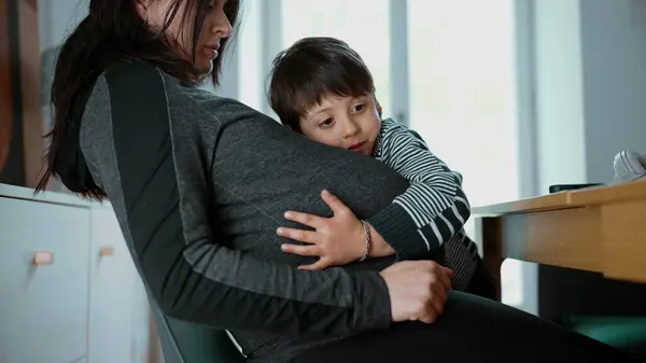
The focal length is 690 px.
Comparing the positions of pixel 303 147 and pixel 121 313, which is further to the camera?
pixel 121 313

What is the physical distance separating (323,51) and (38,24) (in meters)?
1.05

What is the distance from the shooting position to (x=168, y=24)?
3.15ft

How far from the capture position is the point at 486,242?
1607mm

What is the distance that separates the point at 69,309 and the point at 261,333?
2.99 ft

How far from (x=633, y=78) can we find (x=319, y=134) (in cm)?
224

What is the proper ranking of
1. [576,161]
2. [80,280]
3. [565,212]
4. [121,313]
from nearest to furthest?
[565,212], [80,280], [121,313], [576,161]

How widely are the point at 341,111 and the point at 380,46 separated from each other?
2026 mm

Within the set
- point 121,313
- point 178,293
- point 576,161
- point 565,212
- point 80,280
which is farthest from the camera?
point 576,161

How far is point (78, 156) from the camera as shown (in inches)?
35.9

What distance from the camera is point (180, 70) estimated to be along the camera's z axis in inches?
36.7

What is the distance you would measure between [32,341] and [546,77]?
8.50ft

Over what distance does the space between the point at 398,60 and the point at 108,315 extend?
1806mm

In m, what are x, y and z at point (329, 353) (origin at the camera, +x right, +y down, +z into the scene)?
(0.01, 0.20, 0.80)

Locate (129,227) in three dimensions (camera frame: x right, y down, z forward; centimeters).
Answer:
(-21, 5, 75)

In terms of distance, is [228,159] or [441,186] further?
[441,186]

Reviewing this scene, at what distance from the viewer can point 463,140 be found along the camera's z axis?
328cm

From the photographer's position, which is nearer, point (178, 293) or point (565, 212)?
point (178, 293)

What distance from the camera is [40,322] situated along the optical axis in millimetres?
1408

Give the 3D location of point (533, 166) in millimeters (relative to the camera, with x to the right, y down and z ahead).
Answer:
(993, -71, 3238)

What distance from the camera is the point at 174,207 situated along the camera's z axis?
2.45ft

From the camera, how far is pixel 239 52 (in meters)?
3.11

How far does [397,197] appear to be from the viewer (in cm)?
94
